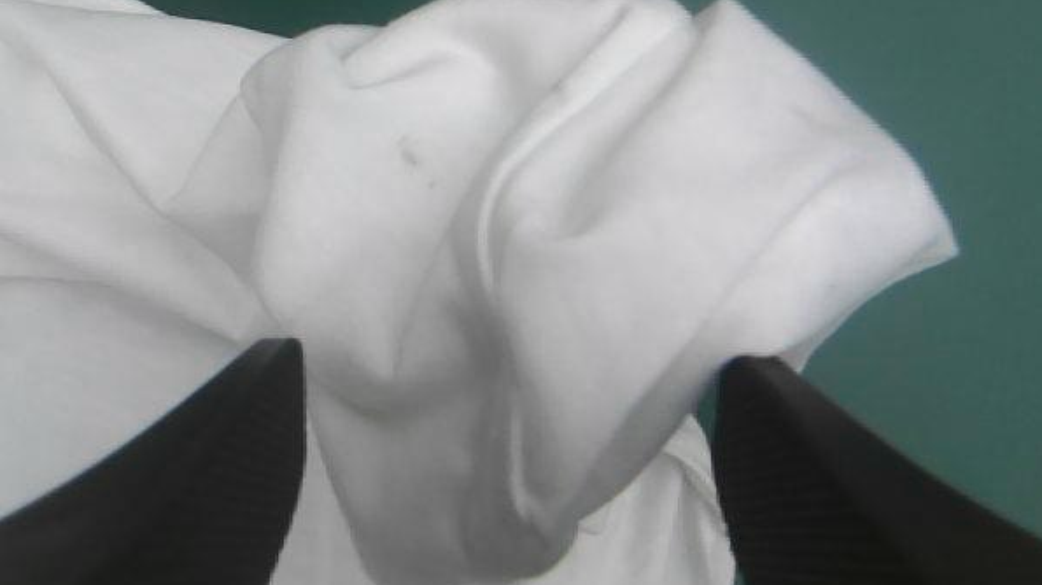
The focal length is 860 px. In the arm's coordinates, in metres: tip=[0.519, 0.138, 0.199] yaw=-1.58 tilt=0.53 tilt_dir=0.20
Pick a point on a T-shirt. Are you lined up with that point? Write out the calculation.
T-shirt: at (554, 200)
Where the gripper would land: (509, 404)
Offset right in the image ≈ 0.006 m
Offset up in the image ≈ 0.028 m
Image right, in the arm's axes = (cos(yaw), sin(yaw)) = (cos(-1.58), sin(-1.58)) = (-0.009, -1.000)
Image up, in the arm's axes = (-sin(yaw), cos(yaw)) = (1.000, -0.009)
Move = offset right * image right + offset up * image up = 0.006 * (-0.009, -1.000) + 0.028 * (1.000, -0.009) = (0.028, -0.006) m
New position = tip + move = (0.519, 0.138) + (0.028, -0.006) = (0.547, 0.132) m
Distance to move = sqrt(0.028^2 + (-0.006)^2) = 0.029 m
Lined up (within 0.02 m)? 0.029 >= 0.02, so no
